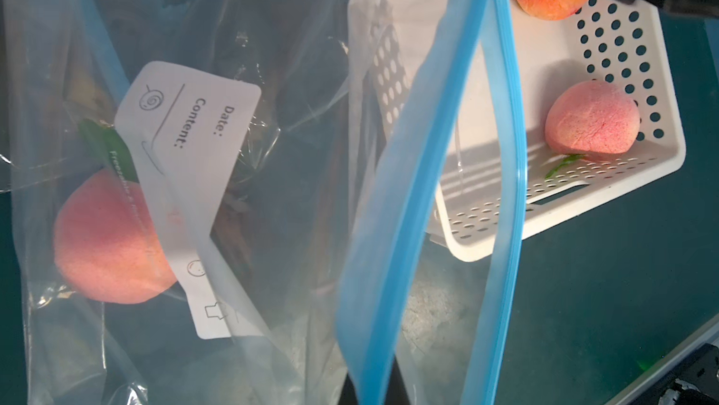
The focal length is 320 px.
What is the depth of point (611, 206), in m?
0.36
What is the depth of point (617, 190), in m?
0.25
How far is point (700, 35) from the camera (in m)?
0.42
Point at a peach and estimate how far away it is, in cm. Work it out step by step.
Location: (112, 238)
Edge pixels: (81, 184), (128, 303)
Apparent size = √((128 - 81)² + (303 - 184)²) = 128 px
Real size ≈ 7.6 cm
Depth = focal length × real size / apparent size = 320 × 7.6 / 128 = 19.0 cm
